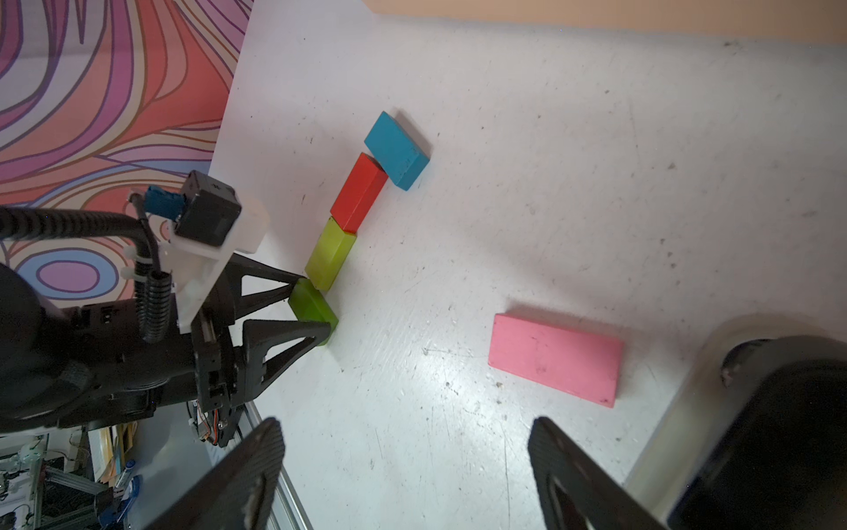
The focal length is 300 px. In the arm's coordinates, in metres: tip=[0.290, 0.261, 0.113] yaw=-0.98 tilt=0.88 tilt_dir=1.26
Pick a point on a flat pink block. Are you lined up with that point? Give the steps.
Flat pink block: pixel (555, 365)
Spot straight below the gripper: (516, 384)
Gap right in the image ≈ 0.025 m
Gap up in the image ≈ 0.014 m
Image right, in the arm's axes = (cos(yaw), sin(yaw)) = (cos(-0.98), sin(-0.98)) = (0.557, -0.830)
Image up, in the arm's axes = (-sin(yaw), cos(yaw)) = (0.830, 0.557)
Move = gap right * image right + gap up * image up = 0.025 * (0.557, -0.830) + 0.014 * (0.830, 0.557) = (0.026, -0.013) m
Goal = tip + move = (0.290, 0.261) + (0.026, -0.013) = (0.316, 0.248) m
Distance to move = sqrt(0.026^2 + (-0.013)^2) = 0.029 m
Lined up (within 0.02 m)? 0.029 >= 0.02, so no
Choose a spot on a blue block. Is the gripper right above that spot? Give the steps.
Blue block: pixel (396, 151)
Spot straight below the gripper: (516, 384)
Gap right in the image ≈ -0.080 m
Gap up in the image ≈ 0.157 m
Image right, in the arm's axes = (cos(yaw), sin(yaw)) = (cos(-0.98), sin(-0.98)) = (0.557, -0.830)
Image up, in the arm's axes = (-sin(yaw), cos(yaw)) = (0.830, 0.557)
Move = gap right * image right + gap up * image up = -0.080 * (0.557, -0.830) + 0.157 * (0.830, 0.557) = (0.086, 0.154) m
Goal = tip + move = (0.290, 0.261) + (0.086, 0.154) = (0.376, 0.415) m
Distance to move = sqrt(0.086^2 + 0.154^2) = 0.176 m
Lined up (within 0.02 m)? 0.176 >= 0.02, so no
